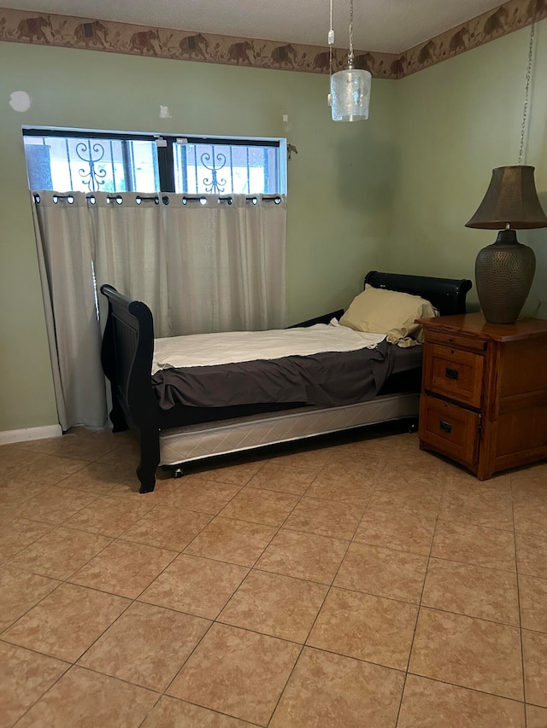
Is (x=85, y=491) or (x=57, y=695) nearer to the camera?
(x=57, y=695)

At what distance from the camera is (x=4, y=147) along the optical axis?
3062mm

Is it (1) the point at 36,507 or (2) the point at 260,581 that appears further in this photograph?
(1) the point at 36,507

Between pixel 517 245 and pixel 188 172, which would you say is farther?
pixel 188 172

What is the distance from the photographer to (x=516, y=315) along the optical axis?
109 inches

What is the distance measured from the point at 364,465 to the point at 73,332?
2.02 metres

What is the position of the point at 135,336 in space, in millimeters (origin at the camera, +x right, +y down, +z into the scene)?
(-687, -136, 2598)

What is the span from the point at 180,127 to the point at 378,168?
154 centimetres

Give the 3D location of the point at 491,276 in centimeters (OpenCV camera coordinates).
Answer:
(113, -45, 270)

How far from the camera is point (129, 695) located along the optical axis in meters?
1.50

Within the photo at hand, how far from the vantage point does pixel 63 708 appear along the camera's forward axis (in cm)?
146

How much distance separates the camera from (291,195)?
149 inches

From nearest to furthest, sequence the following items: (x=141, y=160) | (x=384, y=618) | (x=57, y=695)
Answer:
(x=57, y=695) → (x=384, y=618) → (x=141, y=160)

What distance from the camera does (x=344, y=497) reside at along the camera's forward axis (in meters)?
2.59

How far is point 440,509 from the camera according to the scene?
247 cm

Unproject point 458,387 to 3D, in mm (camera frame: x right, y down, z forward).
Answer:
(986, 128, 2783)

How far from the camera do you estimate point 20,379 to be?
3344 mm

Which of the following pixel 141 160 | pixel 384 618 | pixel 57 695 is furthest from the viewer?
pixel 141 160

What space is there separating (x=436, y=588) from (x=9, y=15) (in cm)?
364

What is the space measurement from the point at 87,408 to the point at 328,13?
2.87 metres

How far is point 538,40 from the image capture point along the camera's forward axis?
2832 millimetres

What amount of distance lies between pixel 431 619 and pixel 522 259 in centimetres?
180

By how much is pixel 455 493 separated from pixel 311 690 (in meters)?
1.39
